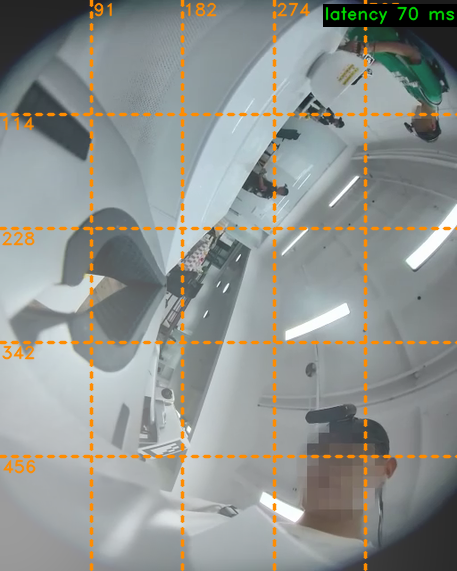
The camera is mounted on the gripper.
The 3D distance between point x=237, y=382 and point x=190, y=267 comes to 2.66 m.
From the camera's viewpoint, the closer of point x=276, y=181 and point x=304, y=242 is point x=276, y=181.
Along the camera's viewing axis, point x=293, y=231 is 4.84 m out.
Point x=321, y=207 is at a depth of 3.98 m.
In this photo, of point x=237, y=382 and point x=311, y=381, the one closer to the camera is point x=311, y=381.
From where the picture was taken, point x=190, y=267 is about 2.42 m away.
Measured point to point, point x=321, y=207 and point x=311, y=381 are 5.36 m apart.
